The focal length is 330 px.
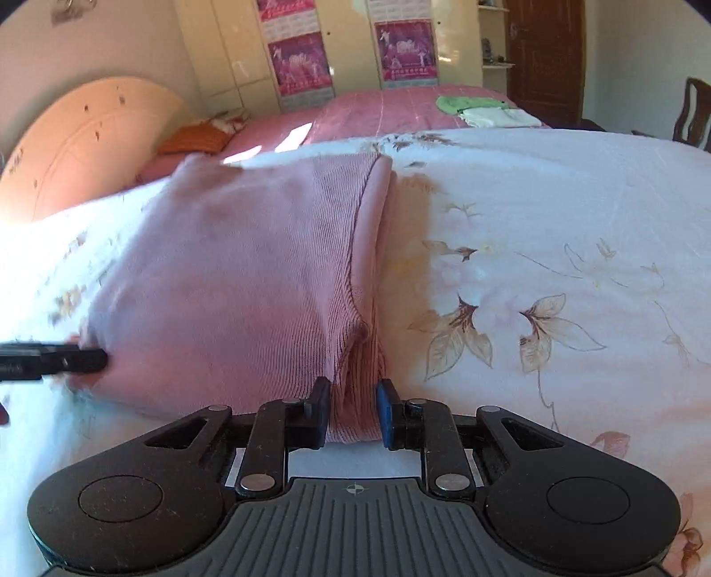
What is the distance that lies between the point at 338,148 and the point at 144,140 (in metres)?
1.71

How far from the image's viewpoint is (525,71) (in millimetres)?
2040

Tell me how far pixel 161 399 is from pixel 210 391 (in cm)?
3.2

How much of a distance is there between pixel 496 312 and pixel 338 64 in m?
2.40

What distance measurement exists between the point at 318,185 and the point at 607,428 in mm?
242

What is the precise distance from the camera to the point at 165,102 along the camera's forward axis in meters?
1.51

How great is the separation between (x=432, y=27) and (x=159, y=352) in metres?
2.50

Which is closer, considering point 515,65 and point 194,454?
point 194,454

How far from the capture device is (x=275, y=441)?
73 millimetres

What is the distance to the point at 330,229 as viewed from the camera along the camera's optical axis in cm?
19.4

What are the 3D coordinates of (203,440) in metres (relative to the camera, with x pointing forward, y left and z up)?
(0.069, 0.037, -0.032)

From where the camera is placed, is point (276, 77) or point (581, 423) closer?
point (581, 423)

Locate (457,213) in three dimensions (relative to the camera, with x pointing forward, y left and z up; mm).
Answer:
(258, -84, 78)

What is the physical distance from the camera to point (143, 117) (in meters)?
1.35

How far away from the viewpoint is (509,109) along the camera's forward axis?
107.3 centimetres

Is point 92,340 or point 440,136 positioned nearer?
point 92,340

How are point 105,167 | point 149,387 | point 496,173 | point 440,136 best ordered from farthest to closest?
point 105,167 > point 440,136 > point 496,173 > point 149,387

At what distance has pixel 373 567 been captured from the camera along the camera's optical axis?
0.134 feet

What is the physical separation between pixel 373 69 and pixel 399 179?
7.241ft

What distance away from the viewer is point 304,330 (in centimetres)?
16.1

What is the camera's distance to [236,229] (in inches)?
8.53

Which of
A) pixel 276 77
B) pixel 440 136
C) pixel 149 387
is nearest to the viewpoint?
pixel 149 387

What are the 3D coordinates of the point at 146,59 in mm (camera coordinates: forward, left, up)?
(1304, 1297, 1541)
